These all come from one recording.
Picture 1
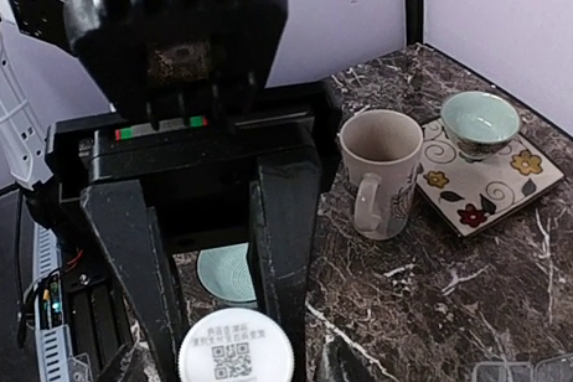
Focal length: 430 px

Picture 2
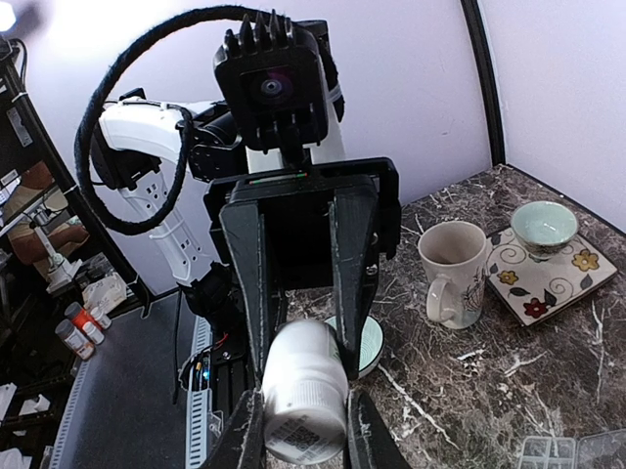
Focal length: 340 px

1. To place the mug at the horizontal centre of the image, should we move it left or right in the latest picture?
left
